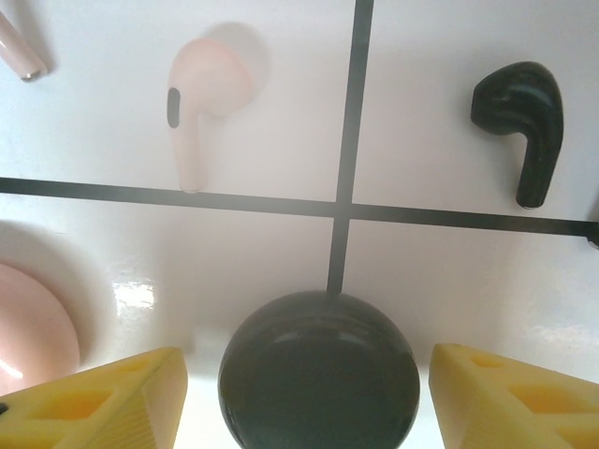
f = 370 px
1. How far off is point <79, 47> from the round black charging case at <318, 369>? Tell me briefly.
0.089 m or so.
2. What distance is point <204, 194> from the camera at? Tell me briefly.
0.091 m or so.
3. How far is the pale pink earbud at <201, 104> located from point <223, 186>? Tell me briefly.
That's roughly 0.021 m.
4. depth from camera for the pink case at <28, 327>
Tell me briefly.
I'd estimate 0.086 m.
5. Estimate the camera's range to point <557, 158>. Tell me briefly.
Around 0.080 m.
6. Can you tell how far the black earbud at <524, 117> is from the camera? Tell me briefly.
About 0.076 m.
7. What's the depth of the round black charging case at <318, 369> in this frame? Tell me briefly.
Its depth is about 0.079 m.
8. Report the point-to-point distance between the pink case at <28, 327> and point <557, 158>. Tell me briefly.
Roughly 0.126 m in a straight line.
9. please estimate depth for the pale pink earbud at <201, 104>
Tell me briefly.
The camera is 0.077 m from the pale pink earbud at <201, 104>.
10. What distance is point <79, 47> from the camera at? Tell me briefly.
0.082 m, roughly.
